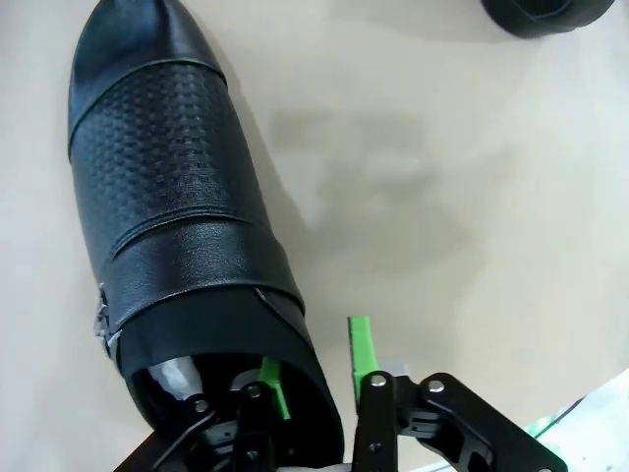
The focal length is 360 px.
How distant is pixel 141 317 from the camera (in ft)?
0.338

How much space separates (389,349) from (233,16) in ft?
0.703

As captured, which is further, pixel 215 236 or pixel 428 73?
pixel 428 73

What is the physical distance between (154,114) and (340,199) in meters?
0.104

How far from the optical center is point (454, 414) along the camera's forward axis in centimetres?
8.4

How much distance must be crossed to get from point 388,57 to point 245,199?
116 mm

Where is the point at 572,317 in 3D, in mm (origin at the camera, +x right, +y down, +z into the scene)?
(192, 57, 215)

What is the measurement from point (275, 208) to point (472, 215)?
0.113 m

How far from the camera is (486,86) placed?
0.178 meters

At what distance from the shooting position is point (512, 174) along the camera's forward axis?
0.190 metres

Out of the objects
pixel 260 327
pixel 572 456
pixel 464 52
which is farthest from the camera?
pixel 572 456

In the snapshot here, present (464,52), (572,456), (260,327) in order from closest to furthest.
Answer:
(260,327)
(464,52)
(572,456)

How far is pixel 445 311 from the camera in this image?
8.12 inches

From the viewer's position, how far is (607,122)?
0.184 m

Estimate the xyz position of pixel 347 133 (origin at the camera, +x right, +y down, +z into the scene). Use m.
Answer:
(0.017, -0.057, 0.182)

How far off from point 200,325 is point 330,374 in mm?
132

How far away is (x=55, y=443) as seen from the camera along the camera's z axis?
0.220 m

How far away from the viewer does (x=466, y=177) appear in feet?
0.621

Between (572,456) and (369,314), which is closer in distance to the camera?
(369,314)

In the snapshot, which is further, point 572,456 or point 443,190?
point 572,456

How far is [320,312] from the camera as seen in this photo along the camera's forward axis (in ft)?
0.663

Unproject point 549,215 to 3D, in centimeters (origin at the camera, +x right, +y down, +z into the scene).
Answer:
(15.2, -1.7, 19.7)

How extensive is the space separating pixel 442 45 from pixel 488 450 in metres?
0.194
